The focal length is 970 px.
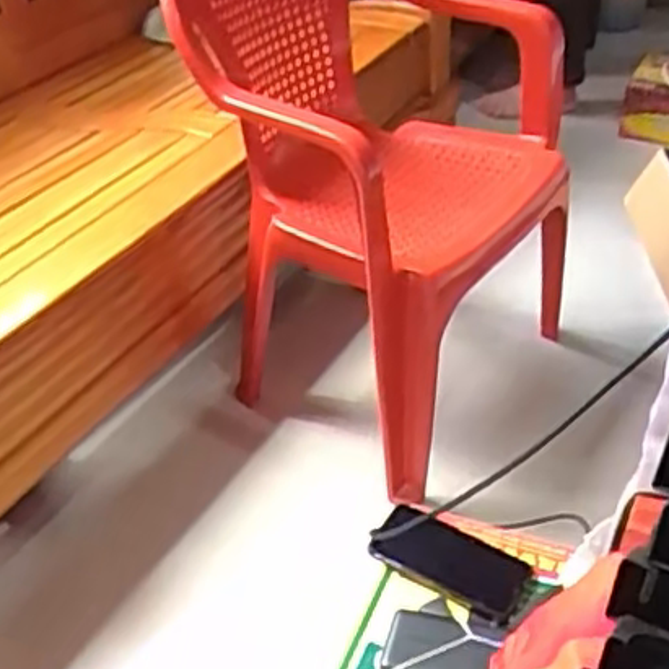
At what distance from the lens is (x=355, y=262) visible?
1.214 meters

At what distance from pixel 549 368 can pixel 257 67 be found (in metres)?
0.632

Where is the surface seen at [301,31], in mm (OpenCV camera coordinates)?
(-47, -442, 1421)

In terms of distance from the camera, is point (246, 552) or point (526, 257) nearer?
point (246, 552)

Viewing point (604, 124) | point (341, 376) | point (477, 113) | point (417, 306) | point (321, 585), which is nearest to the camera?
point (417, 306)

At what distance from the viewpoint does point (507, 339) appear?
5.453 ft

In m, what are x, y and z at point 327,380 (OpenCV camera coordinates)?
(-0.011, 0.076, 1.622)

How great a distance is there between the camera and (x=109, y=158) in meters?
1.582

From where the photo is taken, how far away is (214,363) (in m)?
1.608

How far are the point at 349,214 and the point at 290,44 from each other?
11.33 inches

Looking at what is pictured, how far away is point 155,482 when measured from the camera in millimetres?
1438

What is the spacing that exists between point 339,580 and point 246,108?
660 millimetres

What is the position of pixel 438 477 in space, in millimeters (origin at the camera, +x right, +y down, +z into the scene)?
(166, 228, 1548)

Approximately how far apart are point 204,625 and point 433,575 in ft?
1.487

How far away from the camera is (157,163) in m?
1.558

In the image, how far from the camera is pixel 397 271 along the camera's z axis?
1.164 m

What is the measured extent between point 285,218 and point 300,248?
0.060 metres

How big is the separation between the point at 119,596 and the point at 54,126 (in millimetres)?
832

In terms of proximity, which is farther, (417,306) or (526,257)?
(526,257)

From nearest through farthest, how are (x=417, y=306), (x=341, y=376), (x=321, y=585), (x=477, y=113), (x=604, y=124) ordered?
(x=417, y=306), (x=321, y=585), (x=341, y=376), (x=604, y=124), (x=477, y=113)

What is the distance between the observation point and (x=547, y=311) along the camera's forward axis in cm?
156.8

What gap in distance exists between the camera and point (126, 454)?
143.0 centimetres

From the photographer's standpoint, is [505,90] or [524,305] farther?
[505,90]
